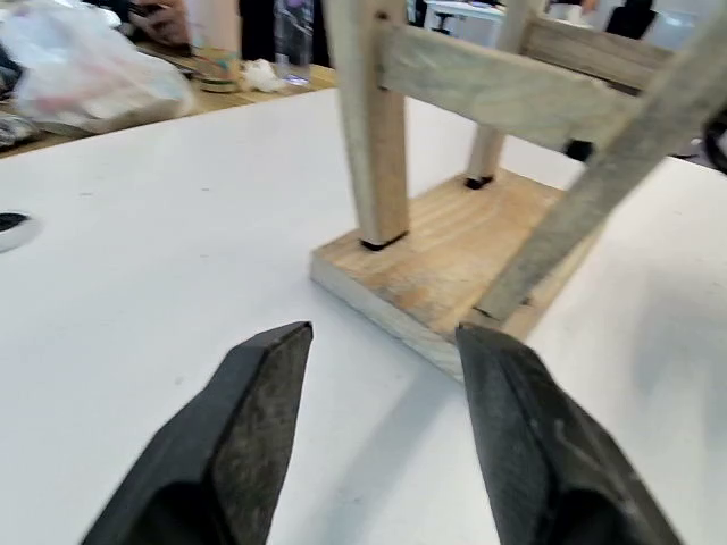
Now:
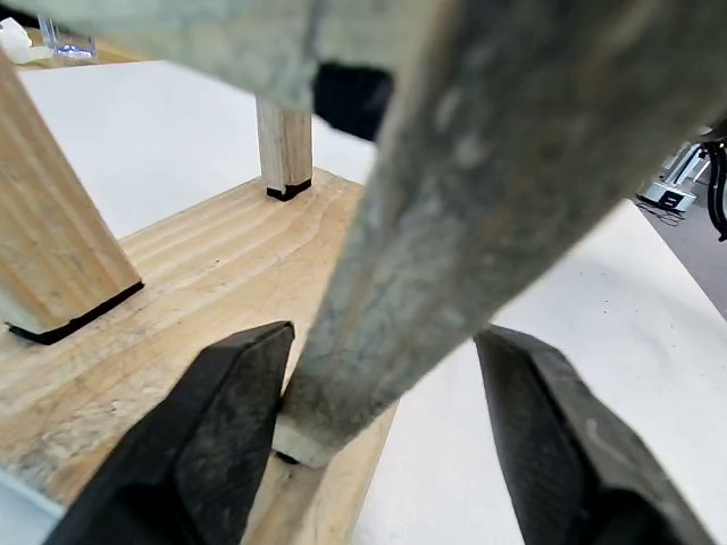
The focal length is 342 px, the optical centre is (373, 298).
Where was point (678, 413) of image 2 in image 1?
out of view
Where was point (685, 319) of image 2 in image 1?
out of view
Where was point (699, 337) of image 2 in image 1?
out of view
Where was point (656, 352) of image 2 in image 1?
out of view
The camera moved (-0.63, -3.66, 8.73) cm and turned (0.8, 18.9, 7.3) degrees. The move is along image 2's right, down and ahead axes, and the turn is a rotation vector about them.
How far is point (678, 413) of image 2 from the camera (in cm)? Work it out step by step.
Same point in image 1: out of view, so can't triangulate
Depth ≈ 19.6 cm
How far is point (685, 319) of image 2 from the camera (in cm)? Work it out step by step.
Same point in image 1: out of view, so can't triangulate
Depth ≈ 28.4 cm
